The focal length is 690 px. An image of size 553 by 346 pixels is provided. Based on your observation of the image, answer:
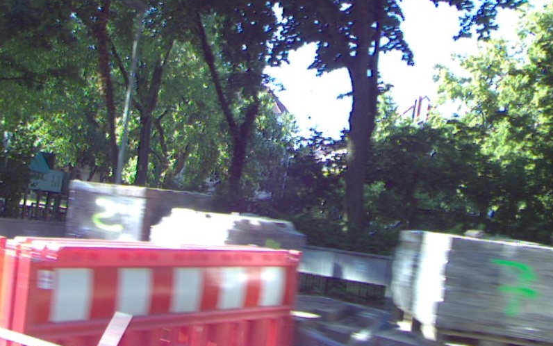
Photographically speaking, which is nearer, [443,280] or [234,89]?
[443,280]

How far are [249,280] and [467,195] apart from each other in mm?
10864

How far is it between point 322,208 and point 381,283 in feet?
23.1

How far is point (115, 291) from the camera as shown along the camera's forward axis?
340 centimetres

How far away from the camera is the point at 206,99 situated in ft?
114

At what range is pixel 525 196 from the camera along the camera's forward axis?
43.5 feet

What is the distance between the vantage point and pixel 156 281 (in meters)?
3.67

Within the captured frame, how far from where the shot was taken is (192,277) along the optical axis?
154 inches

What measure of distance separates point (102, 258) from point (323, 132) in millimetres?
10691

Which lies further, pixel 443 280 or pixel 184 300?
pixel 443 280

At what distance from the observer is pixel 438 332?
4.33 m

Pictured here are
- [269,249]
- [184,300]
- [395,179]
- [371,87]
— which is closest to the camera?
[184,300]

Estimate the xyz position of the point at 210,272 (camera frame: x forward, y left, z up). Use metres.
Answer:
(4.09, 0.40, -0.58)

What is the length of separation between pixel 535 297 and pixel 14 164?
15.8 m

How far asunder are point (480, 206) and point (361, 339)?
373 inches

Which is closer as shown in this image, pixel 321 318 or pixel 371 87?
pixel 321 318

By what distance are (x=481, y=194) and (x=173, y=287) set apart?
1118cm

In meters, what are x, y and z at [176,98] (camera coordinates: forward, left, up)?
(32.80, 4.81, 3.43)

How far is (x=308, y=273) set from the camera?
724cm

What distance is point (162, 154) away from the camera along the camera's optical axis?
202 feet

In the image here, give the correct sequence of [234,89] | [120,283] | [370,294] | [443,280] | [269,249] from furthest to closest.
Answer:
[234,89] → [370,294] → [269,249] → [443,280] → [120,283]

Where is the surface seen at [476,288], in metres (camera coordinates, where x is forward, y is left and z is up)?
(4.26, -1.22, -0.68)

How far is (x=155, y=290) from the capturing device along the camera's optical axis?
3.64m
